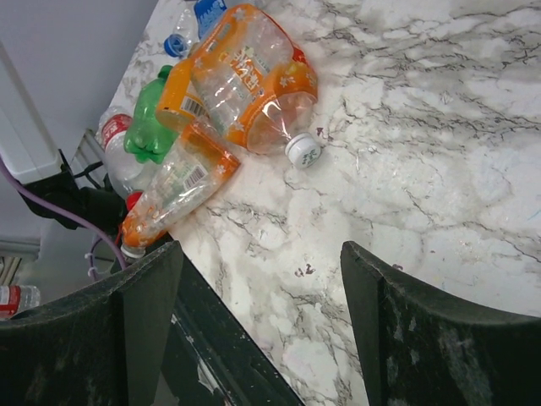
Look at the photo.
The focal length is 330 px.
If the camera pans right, will the red cap at pixel (132, 199) drift toward the middle of the frame?
No.
If this photo were flipped left-to-right, on which side would the red cap at pixel (132, 199) appear, left or right?
Right.
